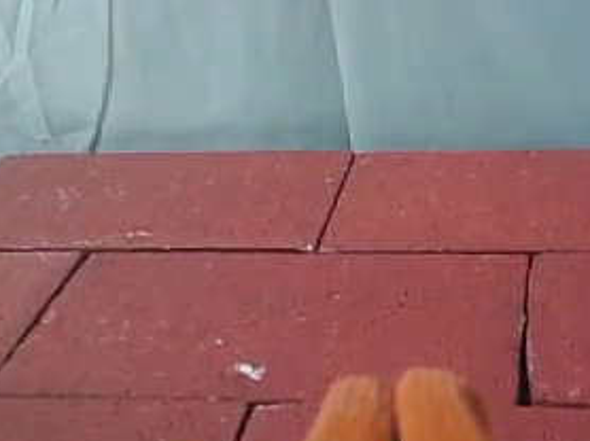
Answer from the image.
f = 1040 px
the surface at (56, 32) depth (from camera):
78.4 centimeters
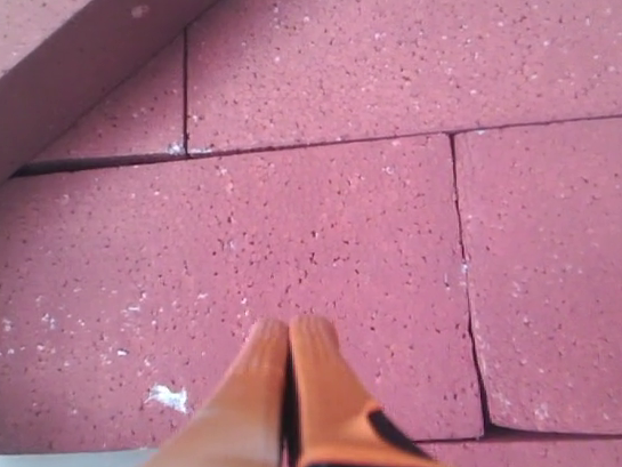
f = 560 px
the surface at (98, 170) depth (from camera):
23.7 centimeters
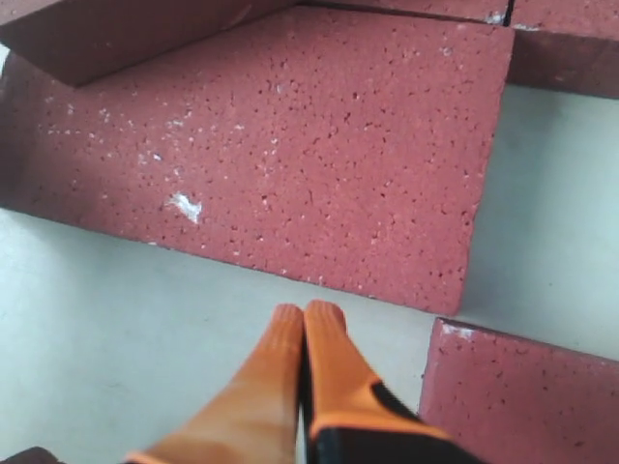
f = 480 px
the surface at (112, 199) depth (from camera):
20.8 centimeters
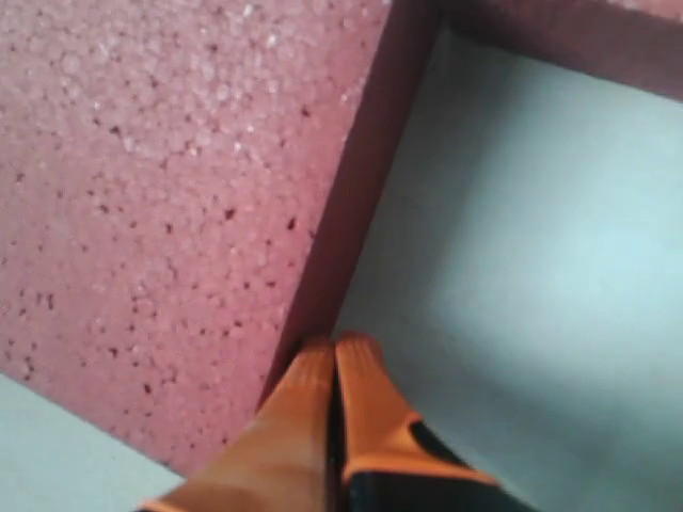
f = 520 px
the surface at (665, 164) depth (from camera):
12.7 centimeters
